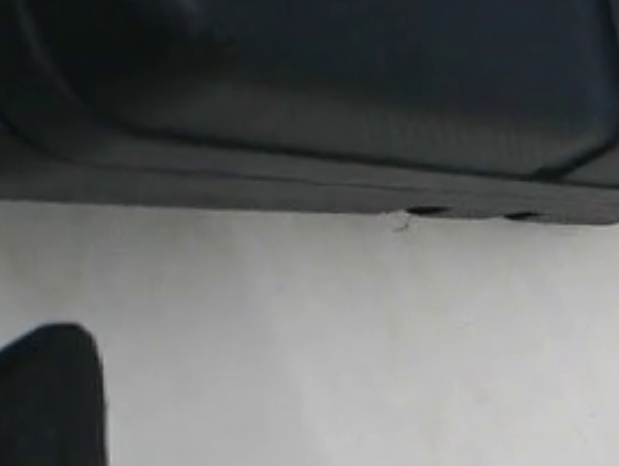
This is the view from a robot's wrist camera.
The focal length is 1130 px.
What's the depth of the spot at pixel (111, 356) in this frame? ~11.1 cm
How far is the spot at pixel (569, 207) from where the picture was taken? ~27.3 cm
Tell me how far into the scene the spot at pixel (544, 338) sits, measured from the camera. ~29.5 cm
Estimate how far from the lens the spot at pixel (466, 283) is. ~29.2 cm
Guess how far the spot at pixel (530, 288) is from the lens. ~29.7 cm
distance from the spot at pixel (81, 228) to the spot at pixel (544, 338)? ~12.0 cm
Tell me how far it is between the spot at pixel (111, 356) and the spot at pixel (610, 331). ~21.7 cm
